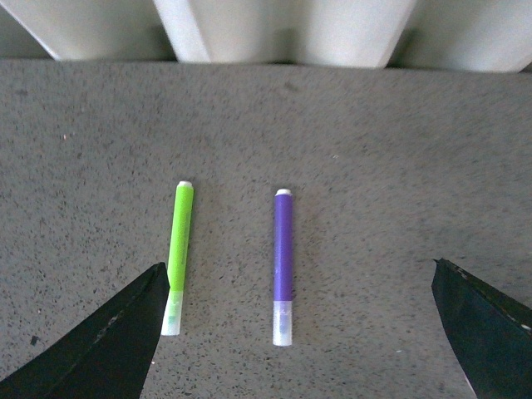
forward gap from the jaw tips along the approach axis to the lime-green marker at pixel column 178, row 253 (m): 0.149
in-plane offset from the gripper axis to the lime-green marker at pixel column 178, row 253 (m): left: 0.084, then down: 0.111
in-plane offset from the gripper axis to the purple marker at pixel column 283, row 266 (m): right: 0.007, then down: 0.120
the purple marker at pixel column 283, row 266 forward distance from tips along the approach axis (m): 0.143
